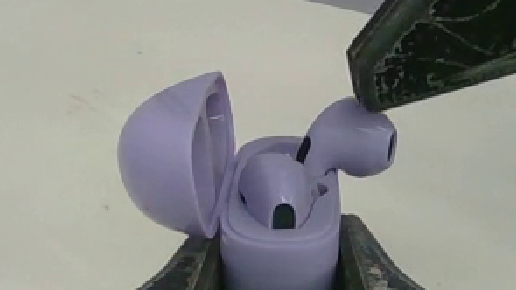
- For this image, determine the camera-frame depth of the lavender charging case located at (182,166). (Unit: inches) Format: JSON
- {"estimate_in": 4.4}
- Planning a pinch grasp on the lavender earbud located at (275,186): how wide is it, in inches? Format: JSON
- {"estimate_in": 0.5}
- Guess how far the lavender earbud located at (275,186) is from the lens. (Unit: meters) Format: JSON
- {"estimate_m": 0.113}
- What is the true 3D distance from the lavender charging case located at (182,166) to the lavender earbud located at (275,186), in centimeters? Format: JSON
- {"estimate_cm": 1.6}
